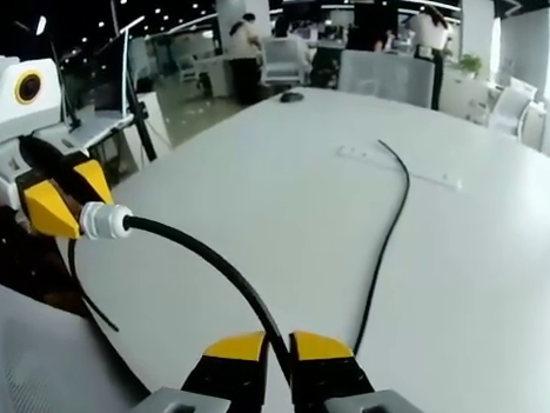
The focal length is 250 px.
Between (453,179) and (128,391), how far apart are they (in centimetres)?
71.1

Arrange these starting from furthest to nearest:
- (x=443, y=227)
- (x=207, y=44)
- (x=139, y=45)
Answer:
(x=207, y=44) → (x=139, y=45) → (x=443, y=227)

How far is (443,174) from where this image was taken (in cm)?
48.1

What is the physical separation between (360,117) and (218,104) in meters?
3.477

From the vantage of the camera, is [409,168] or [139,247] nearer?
[139,247]

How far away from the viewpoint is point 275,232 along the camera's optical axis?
1.290ft

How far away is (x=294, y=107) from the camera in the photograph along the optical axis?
893mm

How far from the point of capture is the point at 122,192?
539 millimetres

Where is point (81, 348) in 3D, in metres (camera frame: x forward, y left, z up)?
(0.223, 0.268, -0.196)

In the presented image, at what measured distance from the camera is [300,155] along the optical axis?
22.90 inches

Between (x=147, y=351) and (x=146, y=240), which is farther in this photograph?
(x=146, y=240)

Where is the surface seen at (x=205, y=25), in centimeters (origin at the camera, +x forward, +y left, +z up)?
(449.2, 159.1, 422.1)

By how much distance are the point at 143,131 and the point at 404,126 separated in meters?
0.861

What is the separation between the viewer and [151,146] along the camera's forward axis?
76.9 centimetres

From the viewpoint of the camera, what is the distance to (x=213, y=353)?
7.7 cm

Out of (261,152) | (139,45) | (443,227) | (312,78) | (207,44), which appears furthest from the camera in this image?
(207,44)

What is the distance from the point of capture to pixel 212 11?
14.345ft

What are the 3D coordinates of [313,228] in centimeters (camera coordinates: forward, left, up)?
(39.1, -6.1, -3.5)

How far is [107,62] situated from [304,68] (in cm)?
225.6

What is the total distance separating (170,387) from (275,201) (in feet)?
1.135

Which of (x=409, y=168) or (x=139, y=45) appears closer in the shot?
(x=409, y=168)

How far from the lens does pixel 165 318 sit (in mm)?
281

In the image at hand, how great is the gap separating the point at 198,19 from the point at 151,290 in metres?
6.290
